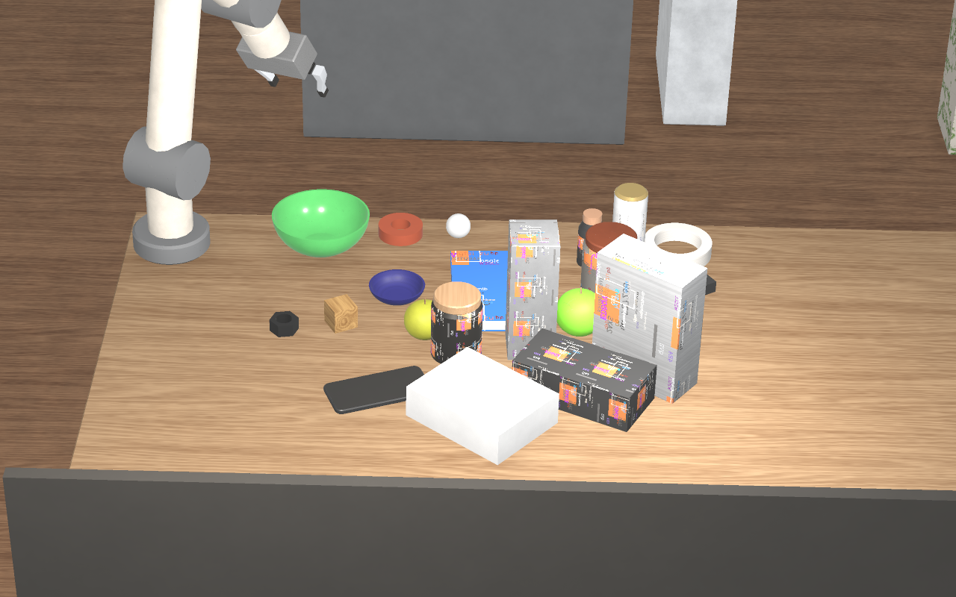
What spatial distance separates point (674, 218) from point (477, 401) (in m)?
2.18

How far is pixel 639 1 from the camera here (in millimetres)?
6296

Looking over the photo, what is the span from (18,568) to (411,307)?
81.4cm

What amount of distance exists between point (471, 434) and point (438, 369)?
0.13 metres

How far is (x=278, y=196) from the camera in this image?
5410mm

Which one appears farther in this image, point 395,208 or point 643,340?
point 395,208

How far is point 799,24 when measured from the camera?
6.20 meters

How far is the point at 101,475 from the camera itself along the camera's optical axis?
9.229ft

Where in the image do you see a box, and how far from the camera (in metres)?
(531,281), 3.365 metres

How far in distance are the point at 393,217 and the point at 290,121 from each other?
2023mm

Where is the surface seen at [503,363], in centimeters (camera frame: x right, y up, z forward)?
(3.7, -9.6, 343.7)

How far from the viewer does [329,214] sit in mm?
3734

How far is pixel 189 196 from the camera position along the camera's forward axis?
3.59m

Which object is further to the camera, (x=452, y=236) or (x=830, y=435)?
(x=452, y=236)

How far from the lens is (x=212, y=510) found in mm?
2830

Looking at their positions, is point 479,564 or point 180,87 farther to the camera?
point 180,87

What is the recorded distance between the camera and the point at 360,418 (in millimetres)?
3316

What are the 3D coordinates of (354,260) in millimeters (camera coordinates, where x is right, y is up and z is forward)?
(-197, 60, 3661)
